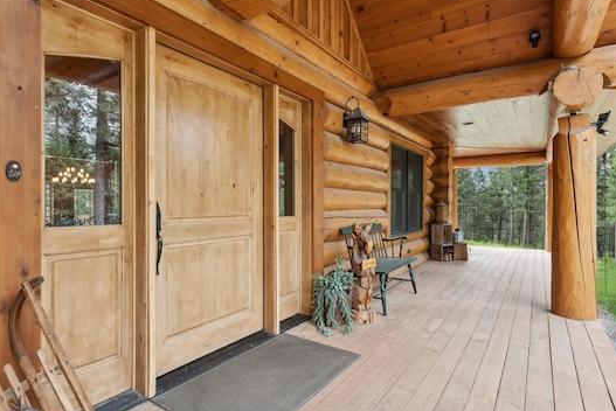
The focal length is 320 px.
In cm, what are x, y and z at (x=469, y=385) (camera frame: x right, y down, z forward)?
(105, 118, 207)

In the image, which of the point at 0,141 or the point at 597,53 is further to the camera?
the point at 597,53

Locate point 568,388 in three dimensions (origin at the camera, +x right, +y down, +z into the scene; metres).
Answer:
(1.69, 1.19, 2.05)

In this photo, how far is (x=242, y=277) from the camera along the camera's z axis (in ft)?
9.06

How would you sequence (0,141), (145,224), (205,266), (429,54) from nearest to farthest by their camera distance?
1. (0,141)
2. (145,224)
3. (205,266)
4. (429,54)

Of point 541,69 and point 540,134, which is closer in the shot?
point 541,69

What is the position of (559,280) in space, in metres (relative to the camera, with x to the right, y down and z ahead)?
(2.67, 0.80, 3.35)

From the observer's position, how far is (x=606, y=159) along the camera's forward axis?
1476 cm

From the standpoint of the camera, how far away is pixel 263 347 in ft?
8.65

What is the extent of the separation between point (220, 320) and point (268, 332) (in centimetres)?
54

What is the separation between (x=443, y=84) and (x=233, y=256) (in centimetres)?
335

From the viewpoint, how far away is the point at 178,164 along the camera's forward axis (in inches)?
89.1

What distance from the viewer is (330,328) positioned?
118 inches

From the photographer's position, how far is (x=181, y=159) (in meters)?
2.28

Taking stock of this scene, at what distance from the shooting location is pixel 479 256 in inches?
297

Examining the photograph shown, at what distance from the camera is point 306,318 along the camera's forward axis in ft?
10.7

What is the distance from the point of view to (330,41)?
3.56 meters

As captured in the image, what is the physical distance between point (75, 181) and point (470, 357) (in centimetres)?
291

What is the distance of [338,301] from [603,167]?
61.8 feet

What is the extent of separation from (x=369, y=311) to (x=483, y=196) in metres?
20.4

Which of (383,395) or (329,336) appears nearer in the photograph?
(383,395)

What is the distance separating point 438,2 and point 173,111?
3105 mm

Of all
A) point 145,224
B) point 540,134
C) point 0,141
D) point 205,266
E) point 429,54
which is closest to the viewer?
point 0,141
